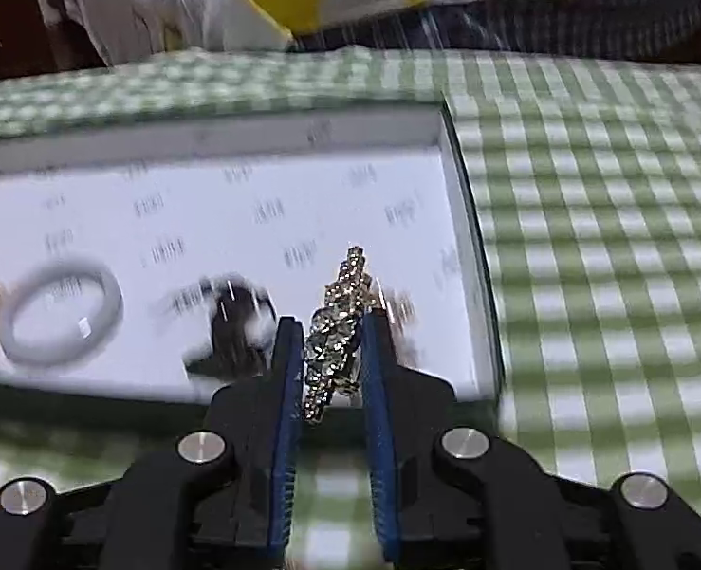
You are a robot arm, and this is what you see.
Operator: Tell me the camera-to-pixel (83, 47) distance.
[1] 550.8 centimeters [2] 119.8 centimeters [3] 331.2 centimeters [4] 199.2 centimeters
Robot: [4] 199.2 centimeters
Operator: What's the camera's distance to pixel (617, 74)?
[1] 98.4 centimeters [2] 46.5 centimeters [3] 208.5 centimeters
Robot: [2] 46.5 centimeters
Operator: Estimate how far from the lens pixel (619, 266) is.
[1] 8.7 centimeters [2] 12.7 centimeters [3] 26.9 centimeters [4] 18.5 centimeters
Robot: [3] 26.9 centimeters
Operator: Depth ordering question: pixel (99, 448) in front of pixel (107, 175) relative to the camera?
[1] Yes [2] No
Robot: [1] Yes
